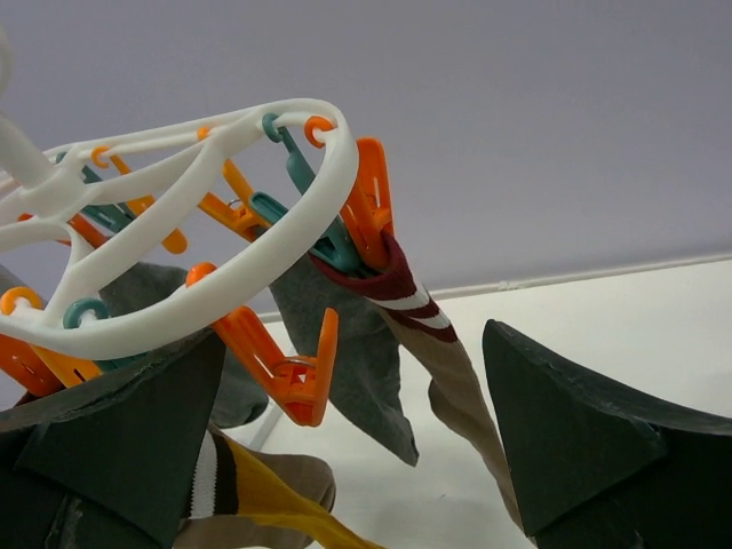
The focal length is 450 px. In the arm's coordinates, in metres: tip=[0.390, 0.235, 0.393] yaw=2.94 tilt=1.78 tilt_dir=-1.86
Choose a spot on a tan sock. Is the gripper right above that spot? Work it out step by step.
Tan sock: at (418, 323)
Spot straight below the gripper: (352, 336)
Error right in the image ≈ 0.010 m
Error up in the image ≈ 0.049 m
Image right, in the arm's axes = (cos(yaw), sin(yaw)) = (cos(2.94), sin(2.94)) = (-0.980, 0.200)
Image up, in the arm's axes = (-sin(yaw), cos(yaw)) = (-0.200, -0.980)
Move = error right · image right + error up · image up = 0.010 · (-0.980, 0.200) + 0.049 · (-0.200, -0.980) = (-0.020, -0.046) m
New position = tip + move = (0.390, 0.235) + (-0.020, -0.046) = (0.370, 0.189) m
Distance to move = √((-0.020)² + (-0.046)²) = 0.050 m
Lined up (within 0.02 m)? 0.050 ≥ 0.02, so no
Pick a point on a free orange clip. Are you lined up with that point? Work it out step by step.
Free orange clip: at (255, 343)
Spot straight below the gripper: (352, 336)
Error right in the image ≈ -0.029 m
Error up in the image ≈ -0.001 m
Image right, in the arm's axes = (cos(yaw), sin(yaw)) = (cos(2.94), sin(2.94)) = (-0.980, 0.200)
Image up, in the arm's axes = (-sin(yaw), cos(yaw)) = (-0.200, -0.980)
Move = error right · image right + error up · image up = -0.029 · (-0.980, 0.200) + (-0.001) · (-0.200, -0.980) = (0.029, -0.005) m
New position = tip + move = (0.390, 0.235) + (0.029, -0.005) = (0.419, 0.230) m
Distance to move = √(0.029² + (-0.005)²) = 0.029 m
Lined up (within 0.02 m)? 0.029 ≥ 0.02, so no
